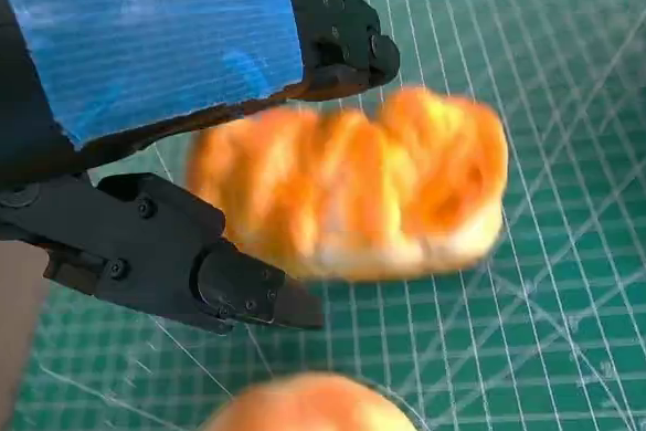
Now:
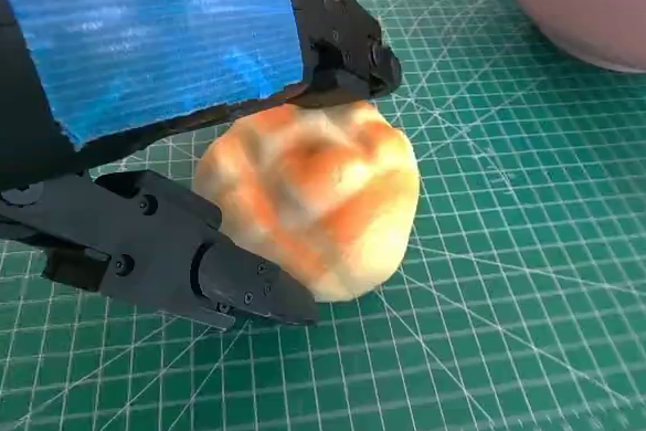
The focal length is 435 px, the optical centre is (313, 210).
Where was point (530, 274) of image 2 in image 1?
out of view
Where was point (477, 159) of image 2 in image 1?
[577, 394]
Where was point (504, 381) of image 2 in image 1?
out of view
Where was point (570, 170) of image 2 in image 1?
out of view
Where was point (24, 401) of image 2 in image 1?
out of view
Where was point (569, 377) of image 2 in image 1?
out of view
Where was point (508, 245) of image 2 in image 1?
out of view
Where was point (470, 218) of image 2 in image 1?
out of view
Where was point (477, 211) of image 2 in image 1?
out of view
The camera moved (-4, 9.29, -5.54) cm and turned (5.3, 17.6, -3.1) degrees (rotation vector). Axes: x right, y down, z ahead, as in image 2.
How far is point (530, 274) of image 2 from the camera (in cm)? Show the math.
Same point in image 1: out of view, so can't triangulate
Depth ≈ 16.4 cm
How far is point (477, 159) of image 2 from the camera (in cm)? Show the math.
Same point in image 1: (577, 394)
Lens distortion: small
With the camera's turn undone = (577, 394) rotated by (-5.3, -17.6, 3.1) degrees = (416, 427)
Shift in y = 427 − 159 = 268 px
Pixels from centre = 427 − 210 = 217 px
Depth = (focal length × move down − pixels from centre × move ahead) ÷ shift = (435 × 9.29 − 217 × (-5.54)) ÷ 268 = (4041.15 − (-1202.18)) ÷ 268 = 5243.33 ÷ 268 = 19.6 cm
